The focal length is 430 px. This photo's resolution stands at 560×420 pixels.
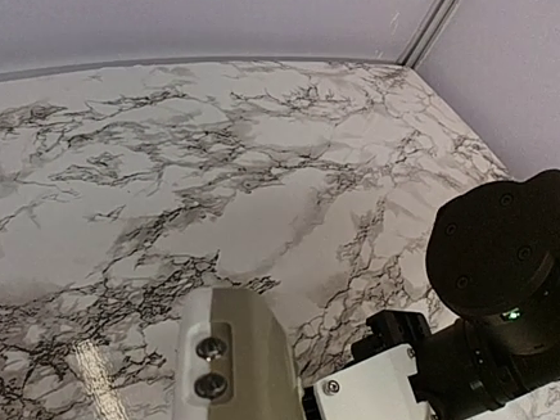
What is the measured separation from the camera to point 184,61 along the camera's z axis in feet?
1.79

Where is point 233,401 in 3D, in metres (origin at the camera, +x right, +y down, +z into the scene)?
(-0.007, 0.029, 0.060)

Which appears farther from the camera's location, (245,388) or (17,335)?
(17,335)

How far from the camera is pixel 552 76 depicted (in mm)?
639

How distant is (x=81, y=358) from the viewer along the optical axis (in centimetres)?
26.0

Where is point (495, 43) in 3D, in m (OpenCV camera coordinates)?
(0.409, -0.313, 0.712)

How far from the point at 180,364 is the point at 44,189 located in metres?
0.33

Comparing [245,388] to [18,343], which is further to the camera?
[18,343]

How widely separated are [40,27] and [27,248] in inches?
11.15

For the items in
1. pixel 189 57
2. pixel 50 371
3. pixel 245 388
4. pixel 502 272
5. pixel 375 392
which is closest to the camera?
pixel 245 388

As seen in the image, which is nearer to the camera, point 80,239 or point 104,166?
point 80,239

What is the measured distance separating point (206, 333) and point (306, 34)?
67.0 cm

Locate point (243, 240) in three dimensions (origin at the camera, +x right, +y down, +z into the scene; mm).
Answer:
(-32, 27, 380)

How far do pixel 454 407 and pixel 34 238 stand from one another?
315 mm

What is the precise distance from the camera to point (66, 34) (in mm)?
444

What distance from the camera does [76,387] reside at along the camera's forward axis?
24.7 cm

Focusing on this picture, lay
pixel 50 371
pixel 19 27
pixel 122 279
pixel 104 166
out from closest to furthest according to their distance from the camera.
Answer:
pixel 50 371 → pixel 122 279 → pixel 104 166 → pixel 19 27

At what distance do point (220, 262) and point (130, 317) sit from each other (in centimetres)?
9.3

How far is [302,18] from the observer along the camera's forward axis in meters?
0.63

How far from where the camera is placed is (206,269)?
0.35 m

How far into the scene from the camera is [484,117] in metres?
0.77

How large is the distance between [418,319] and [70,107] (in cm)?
38.2

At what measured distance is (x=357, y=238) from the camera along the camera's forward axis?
44.0 cm
